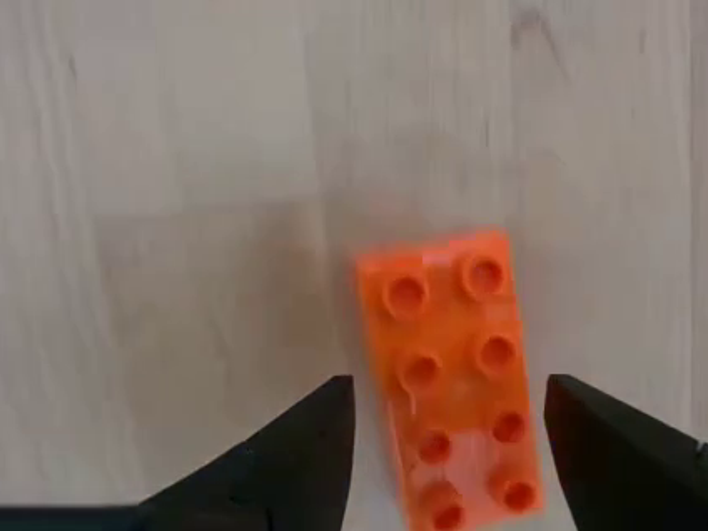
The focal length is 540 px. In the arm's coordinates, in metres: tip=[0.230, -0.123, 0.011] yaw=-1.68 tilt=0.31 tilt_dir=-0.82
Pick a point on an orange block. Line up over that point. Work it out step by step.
Orange block: at (450, 388)
Where the gripper would land: (450, 394)
Error right in the picture ≈ 0.000 m
Error up in the picture ≈ 0.001 m
Picture right, in the arm's axes = (cos(yaw), sin(yaw)) = (cos(-1.68), sin(-1.68)) = (-0.109, -0.994)
Picture up, in the arm's axes = (-sin(yaw), cos(yaw)) = (0.994, -0.109)
Move = error right * picture right + error up * picture up = 0.000 * (-0.109, -0.994) + 0.001 * (0.994, -0.109) = (0.001, 0.000) m
New position = tip + move = (0.230, -0.123) + (0.001, 0.000) = (0.231, -0.123) m
Distance to move = sqrt(0.001^2 + 0.000^2) = 0.001 m
Lined up already (within 0.02 m)? 0.001 < 0.02, so yes
